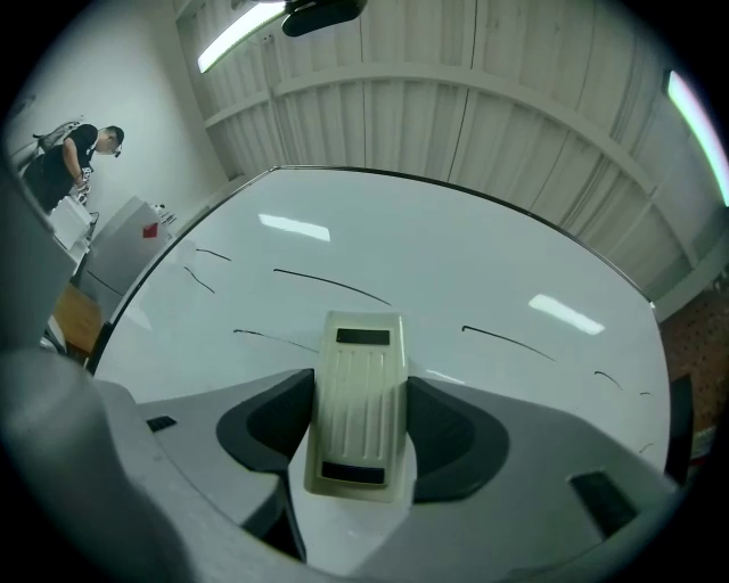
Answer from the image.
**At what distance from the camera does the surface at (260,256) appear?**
The surface at (260,256) has a depth from the camera of 7.2 in.

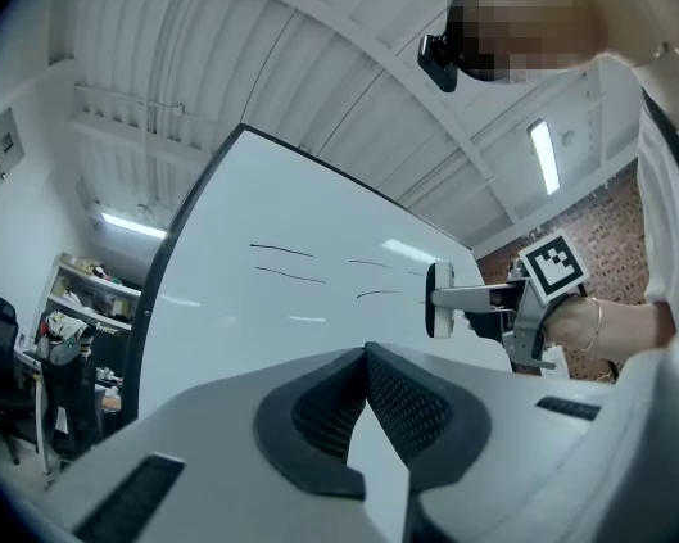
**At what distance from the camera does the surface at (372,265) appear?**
The surface at (372,265) has a depth from the camera of 16.1 in.

